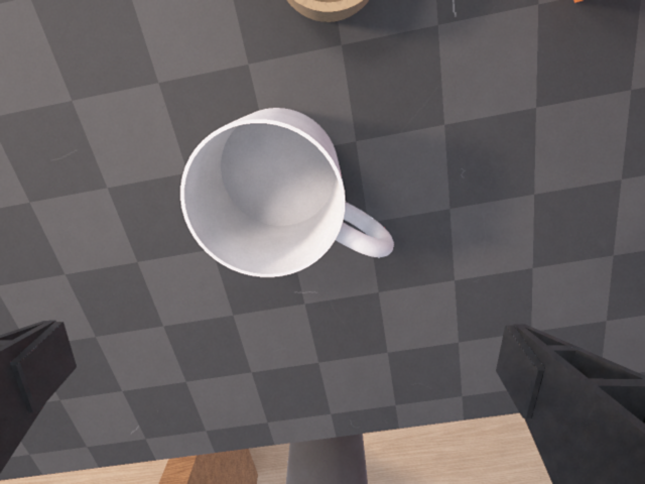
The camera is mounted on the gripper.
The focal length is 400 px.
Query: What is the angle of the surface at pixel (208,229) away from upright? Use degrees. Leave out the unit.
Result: 0
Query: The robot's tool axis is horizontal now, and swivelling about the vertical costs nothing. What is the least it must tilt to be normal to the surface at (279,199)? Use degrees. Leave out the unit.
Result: 90
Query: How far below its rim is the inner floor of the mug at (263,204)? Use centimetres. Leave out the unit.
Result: 6.6
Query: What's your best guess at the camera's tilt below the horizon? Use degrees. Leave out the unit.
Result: 67
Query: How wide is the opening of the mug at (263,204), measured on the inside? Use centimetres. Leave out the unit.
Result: 7.3
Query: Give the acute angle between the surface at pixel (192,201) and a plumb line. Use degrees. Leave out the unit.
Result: 0
